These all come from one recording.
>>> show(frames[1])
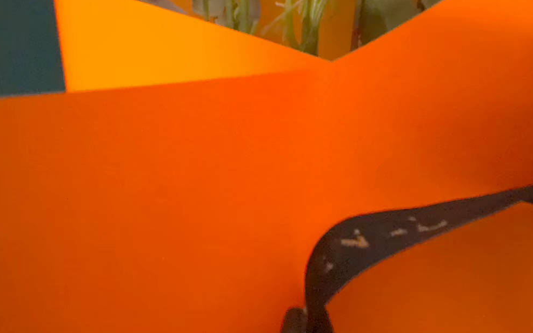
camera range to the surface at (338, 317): 0.12 m
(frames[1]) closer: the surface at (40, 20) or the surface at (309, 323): The surface at (309, 323)
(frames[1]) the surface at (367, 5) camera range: 0.17 m
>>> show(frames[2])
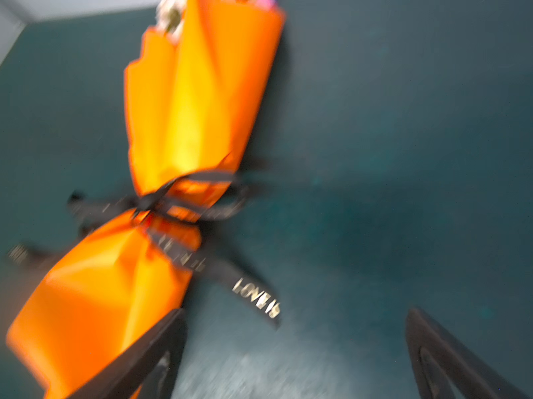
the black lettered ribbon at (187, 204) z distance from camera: 0.27 m
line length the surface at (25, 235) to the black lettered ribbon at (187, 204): 0.30 m
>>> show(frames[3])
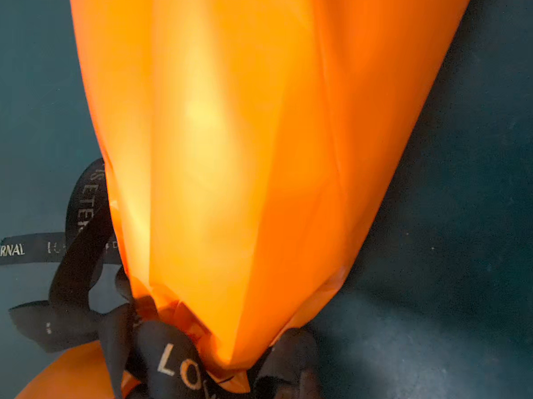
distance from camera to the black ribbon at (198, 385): 0.10 m
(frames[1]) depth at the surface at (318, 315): 0.10 m
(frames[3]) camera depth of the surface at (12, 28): 0.36 m
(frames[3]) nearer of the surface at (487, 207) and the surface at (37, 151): The surface at (487, 207)
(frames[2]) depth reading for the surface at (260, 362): 0.24 m
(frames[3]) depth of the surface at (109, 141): 0.11 m
